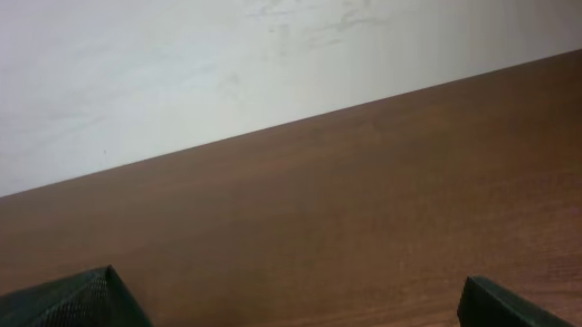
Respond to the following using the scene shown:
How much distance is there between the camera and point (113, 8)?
0.530m

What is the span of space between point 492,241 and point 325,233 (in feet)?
0.481

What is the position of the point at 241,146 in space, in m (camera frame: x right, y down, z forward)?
(-0.081, -0.028, 0.594)

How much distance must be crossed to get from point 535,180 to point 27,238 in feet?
2.116

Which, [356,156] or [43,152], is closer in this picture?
[356,156]

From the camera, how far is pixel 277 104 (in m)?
0.614

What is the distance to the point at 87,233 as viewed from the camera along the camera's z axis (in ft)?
1.581

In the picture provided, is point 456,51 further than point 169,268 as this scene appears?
Yes

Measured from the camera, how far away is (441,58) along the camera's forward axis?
1.926ft

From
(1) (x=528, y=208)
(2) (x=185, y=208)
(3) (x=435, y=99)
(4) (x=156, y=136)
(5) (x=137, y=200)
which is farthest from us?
(4) (x=156, y=136)

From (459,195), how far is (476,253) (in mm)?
78

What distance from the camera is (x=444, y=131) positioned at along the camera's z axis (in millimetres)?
477

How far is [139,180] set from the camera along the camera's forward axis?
0.582m

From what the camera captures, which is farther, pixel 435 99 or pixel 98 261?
pixel 435 99

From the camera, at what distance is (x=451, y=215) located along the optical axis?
1.129 ft

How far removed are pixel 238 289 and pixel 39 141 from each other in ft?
1.700

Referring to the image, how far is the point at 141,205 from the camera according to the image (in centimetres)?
50.8

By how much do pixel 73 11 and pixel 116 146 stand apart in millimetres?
226

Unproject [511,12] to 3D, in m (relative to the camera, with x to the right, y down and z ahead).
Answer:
(0.336, -0.231, 0.555)

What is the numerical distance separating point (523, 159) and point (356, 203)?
0.602ft

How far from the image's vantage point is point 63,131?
2.035 ft

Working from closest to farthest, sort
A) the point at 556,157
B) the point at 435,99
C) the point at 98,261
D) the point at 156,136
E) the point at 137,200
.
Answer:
the point at 556,157 → the point at 98,261 → the point at 137,200 → the point at 435,99 → the point at 156,136

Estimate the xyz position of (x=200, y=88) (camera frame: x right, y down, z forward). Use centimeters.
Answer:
(-15.0, -12.4, 59.5)
